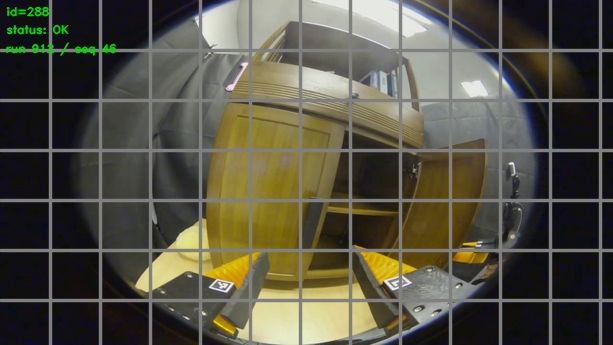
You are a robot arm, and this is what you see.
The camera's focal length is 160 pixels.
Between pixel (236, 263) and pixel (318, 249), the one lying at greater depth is pixel (318, 249).
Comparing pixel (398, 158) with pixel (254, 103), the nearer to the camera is pixel (254, 103).
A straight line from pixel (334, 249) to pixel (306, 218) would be 37 centimetres long.
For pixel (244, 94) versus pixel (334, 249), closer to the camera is pixel (244, 94).
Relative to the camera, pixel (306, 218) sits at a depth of 34 centimetres.
